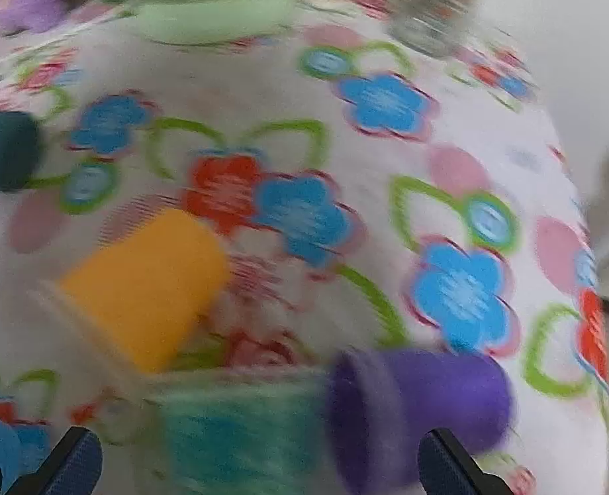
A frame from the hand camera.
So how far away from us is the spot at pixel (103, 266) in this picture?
approximately 0.163 metres
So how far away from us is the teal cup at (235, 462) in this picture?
approximately 0.127 metres
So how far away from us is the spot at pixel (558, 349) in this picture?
approximately 0.226 metres
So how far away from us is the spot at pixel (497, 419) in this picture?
approximately 0.152 metres
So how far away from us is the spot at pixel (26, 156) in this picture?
approximately 0.247 metres
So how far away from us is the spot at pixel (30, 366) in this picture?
approximately 0.192 metres
